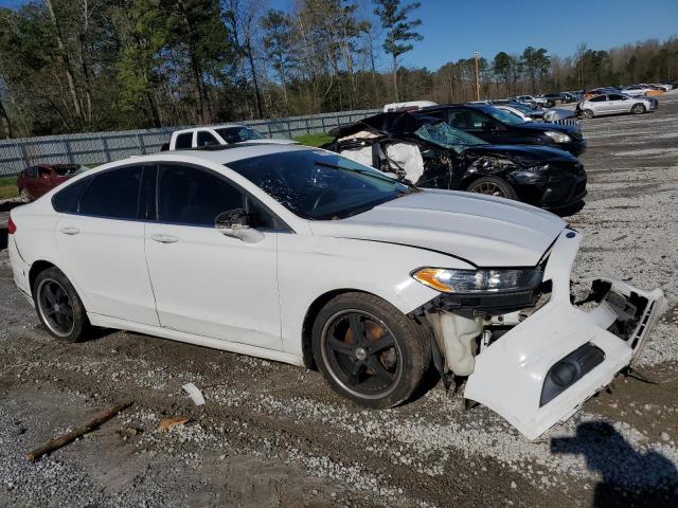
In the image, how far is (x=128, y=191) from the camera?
13.3 ft

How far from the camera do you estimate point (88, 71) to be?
39.6 m

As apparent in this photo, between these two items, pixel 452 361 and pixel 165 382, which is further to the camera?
pixel 165 382

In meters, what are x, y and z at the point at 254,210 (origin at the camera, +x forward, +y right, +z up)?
(3.38, -0.55, 0.29)

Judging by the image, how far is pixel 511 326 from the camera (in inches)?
109

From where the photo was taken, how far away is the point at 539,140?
34.2 ft

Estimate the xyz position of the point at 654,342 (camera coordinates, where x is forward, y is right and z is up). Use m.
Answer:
(3.57, 2.18, -0.61)

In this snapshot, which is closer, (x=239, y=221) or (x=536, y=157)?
(x=239, y=221)

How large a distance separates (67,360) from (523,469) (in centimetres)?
367

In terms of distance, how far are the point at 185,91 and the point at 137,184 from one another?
47.4 metres

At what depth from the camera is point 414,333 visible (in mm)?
2826

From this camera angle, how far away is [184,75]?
4575cm

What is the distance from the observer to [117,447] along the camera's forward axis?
3.03m

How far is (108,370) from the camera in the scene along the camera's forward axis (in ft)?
13.3

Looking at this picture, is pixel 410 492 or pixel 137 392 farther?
pixel 137 392

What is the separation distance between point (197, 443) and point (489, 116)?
30.7ft

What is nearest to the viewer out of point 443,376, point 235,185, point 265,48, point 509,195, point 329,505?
point 329,505

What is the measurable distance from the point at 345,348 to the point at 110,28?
46.3 meters

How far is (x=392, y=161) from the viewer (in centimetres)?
744

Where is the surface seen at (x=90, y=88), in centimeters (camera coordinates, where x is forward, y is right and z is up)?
(3953, -1905, 1271)

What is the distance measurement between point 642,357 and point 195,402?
2980 millimetres

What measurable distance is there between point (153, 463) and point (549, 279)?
2.38 m

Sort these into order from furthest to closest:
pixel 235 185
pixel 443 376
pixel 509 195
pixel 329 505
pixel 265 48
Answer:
pixel 265 48 → pixel 509 195 → pixel 235 185 → pixel 443 376 → pixel 329 505
